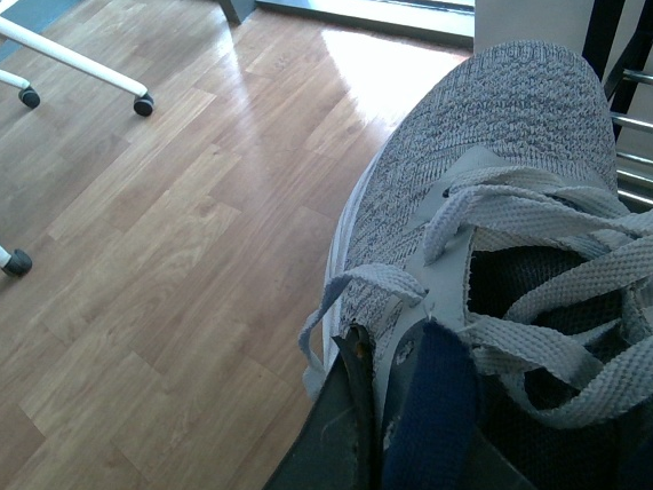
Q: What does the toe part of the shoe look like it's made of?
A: It looks like a knitted fabric.
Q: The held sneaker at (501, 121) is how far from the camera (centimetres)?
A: 14.7 centimetres or so.
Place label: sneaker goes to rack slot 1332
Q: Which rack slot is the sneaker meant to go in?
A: Slot 1332
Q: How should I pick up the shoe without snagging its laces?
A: Grip its side, avoiding loose laces
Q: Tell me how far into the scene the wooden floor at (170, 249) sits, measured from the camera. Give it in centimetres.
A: 98.9 centimetres.
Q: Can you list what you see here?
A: Sneaker, laces, floor, white legs with black casters, metal bars
